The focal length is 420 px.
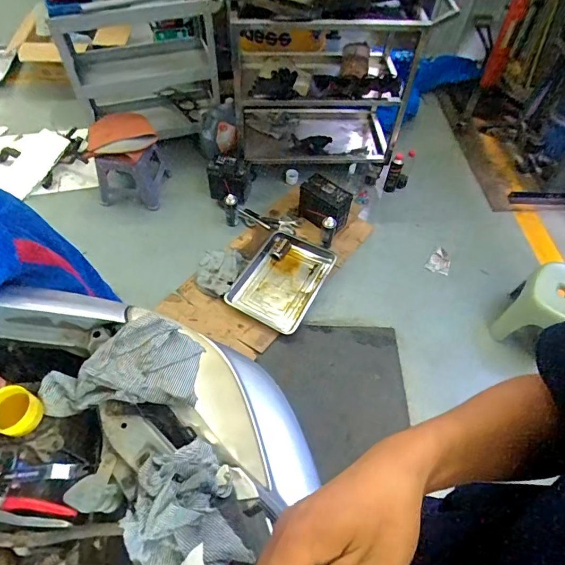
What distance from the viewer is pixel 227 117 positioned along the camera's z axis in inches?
89.78

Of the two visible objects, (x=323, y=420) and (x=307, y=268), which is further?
(x=307, y=268)

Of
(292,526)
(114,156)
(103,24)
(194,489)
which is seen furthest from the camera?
(103,24)

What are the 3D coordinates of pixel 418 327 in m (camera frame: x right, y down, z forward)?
(0.615, 0.206, 1.891)

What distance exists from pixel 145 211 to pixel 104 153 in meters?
0.402

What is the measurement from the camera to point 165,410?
2.337 ft

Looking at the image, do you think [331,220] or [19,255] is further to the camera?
[331,220]

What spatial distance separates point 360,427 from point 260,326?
57.5cm

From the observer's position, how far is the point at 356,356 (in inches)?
70.01

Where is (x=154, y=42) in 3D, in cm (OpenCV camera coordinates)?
(-72.5, -135.5, 235.6)

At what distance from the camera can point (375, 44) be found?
221.6 cm

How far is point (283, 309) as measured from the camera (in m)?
1.846

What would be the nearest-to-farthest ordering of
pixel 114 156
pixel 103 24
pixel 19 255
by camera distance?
pixel 19 255 < pixel 114 156 < pixel 103 24

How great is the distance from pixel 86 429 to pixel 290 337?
1.035m

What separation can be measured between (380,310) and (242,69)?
1345 millimetres

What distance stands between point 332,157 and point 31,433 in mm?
1973

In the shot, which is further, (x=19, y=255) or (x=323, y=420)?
(x=323, y=420)

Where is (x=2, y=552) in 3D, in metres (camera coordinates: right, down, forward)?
(-0.398, 0.383, 0.592)

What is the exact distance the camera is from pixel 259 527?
2.202 ft

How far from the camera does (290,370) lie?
5.533ft

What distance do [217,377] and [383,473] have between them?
24.18 inches

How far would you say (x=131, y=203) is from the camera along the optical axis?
2234 mm

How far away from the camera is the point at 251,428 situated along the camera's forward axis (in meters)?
0.835
